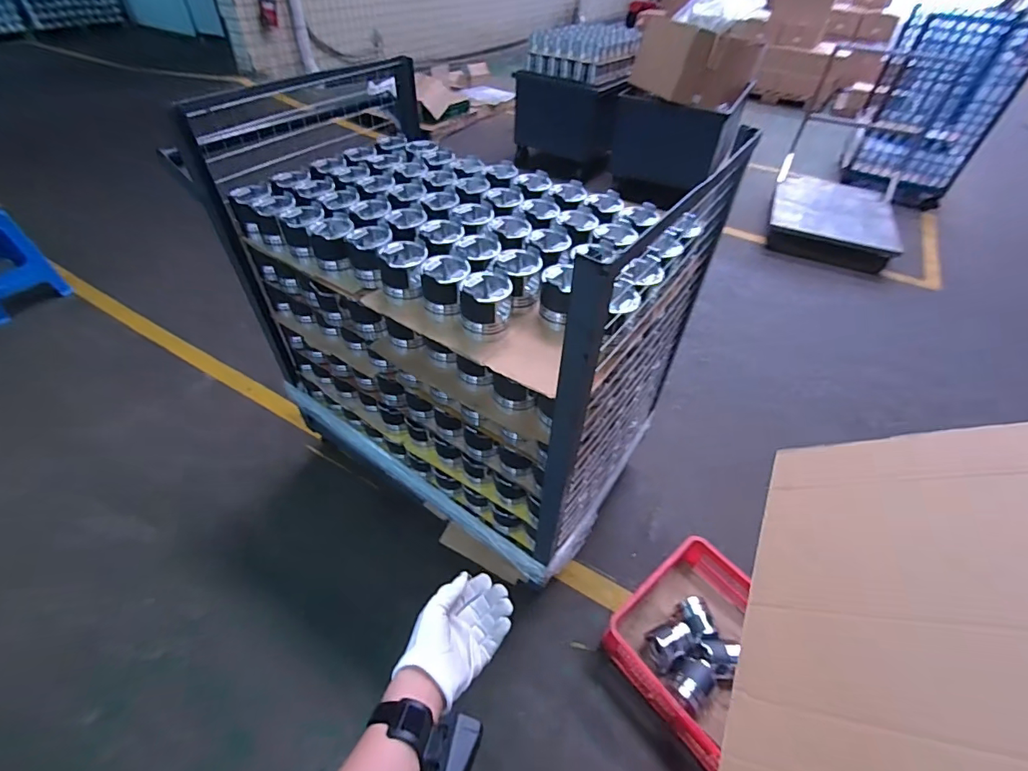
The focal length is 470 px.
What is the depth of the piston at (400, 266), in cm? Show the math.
Endpoints: (403, 240), (403, 299)
Physical size: about 12.4 cm
Size in the image = 299 - 240 = 59 px
Depth = focal length * physical size / size in the image = 470 * 12.4 / 59 = 98.8 cm
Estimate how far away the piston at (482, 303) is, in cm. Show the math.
Endpoints: (485, 271), (485, 335)
Physical size: about 12.7 cm
Size in the image = 335 - 271 = 64 px
Depth = focal length * physical size / size in the image = 470 * 12.7 / 64 = 93.3 cm
